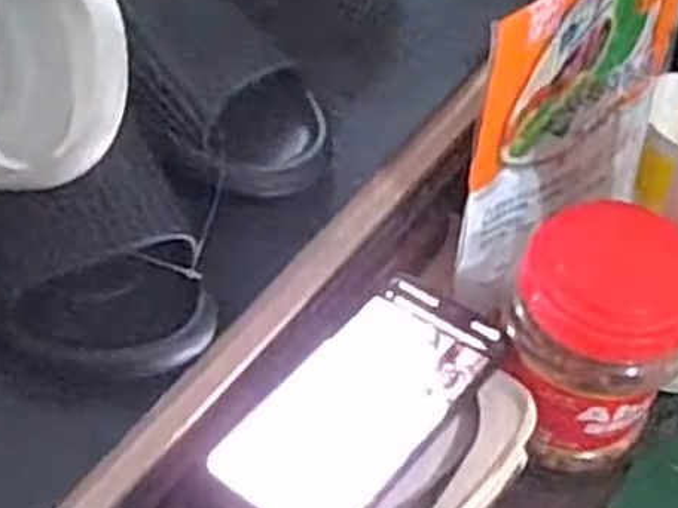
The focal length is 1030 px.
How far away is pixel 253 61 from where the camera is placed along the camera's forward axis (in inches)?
21.09

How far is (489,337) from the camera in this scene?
528 mm

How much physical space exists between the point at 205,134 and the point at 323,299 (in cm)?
10.6

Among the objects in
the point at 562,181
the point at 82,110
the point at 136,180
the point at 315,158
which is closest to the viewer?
the point at 82,110

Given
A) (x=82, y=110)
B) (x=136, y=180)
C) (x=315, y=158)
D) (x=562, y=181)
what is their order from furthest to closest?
(x=562, y=181)
(x=315, y=158)
(x=136, y=180)
(x=82, y=110)

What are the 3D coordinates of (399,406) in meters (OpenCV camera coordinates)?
(0.029, 0.075, 0.500)

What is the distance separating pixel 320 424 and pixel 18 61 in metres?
0.22

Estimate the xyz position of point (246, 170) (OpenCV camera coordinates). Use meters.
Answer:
(-0.047, -0.042, 0.517)

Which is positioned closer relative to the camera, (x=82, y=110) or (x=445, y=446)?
(x=82, y=110)

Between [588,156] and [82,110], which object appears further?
[588,156]

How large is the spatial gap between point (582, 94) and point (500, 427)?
0.19 m

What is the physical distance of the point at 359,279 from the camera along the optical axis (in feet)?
1.84

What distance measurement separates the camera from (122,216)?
0.48 m

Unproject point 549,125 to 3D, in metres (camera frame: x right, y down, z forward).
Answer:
(0.113, -0.069, 0.565)

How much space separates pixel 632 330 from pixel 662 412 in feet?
0.39

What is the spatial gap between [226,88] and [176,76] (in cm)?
2.6

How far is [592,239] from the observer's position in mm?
506

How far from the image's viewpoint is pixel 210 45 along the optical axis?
0.53 metres

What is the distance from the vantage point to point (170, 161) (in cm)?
49.7

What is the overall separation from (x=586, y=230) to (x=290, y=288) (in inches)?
5.82

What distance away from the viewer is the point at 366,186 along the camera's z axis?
22.12 inches

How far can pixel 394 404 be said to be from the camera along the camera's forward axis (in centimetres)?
50.0
